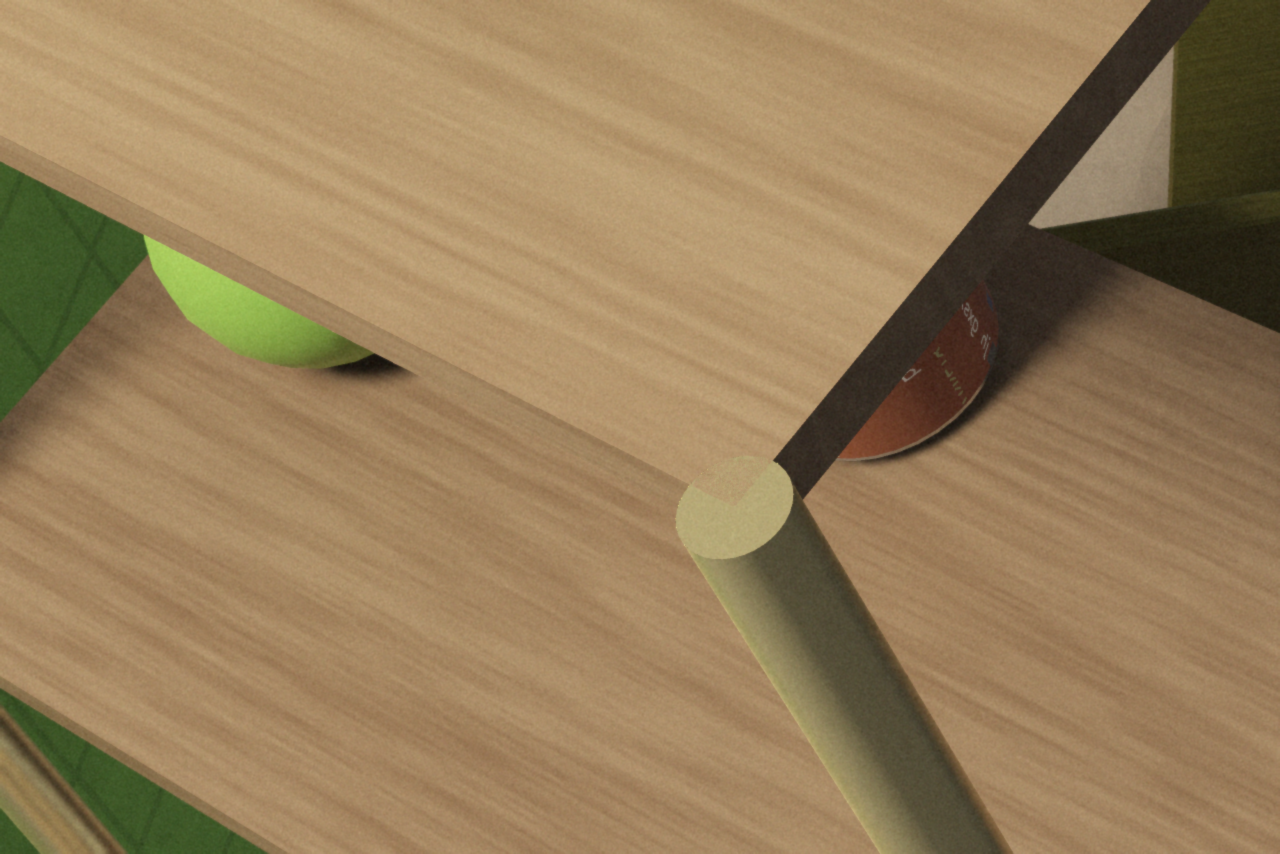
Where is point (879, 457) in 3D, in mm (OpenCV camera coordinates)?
(49, 6, 1028)

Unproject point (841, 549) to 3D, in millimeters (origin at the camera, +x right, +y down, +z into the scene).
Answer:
(41, 25, 1017)

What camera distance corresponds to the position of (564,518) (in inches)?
41.32

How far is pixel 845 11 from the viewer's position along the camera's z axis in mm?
677

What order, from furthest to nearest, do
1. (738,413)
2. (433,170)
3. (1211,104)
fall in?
1. (1211,104)
2. (433,170)
3. (738,413)

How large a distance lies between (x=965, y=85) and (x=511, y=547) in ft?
1.318

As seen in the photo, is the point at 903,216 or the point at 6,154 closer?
the point at 903,216

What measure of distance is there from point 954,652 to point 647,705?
6.5cm

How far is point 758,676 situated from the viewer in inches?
39.60

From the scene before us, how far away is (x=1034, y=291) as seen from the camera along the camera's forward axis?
3.408 feet

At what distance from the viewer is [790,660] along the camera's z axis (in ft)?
2.118

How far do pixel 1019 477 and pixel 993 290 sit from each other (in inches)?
1.97

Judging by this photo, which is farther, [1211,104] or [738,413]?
[1211,104]

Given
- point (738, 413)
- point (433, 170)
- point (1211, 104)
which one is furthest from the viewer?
point (1211, 104)

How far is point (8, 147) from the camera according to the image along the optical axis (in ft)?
2.388

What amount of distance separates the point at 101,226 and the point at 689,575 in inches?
25.60

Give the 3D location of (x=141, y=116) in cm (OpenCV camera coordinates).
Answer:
(-7.1, -4.4, 71.7)

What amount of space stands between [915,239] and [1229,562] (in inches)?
13.56

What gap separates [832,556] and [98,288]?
1.023m

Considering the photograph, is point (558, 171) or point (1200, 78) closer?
point (558, 171)

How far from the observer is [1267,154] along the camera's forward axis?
1.440 meters

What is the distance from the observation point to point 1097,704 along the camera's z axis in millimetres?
971

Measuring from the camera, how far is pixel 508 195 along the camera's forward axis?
680mm
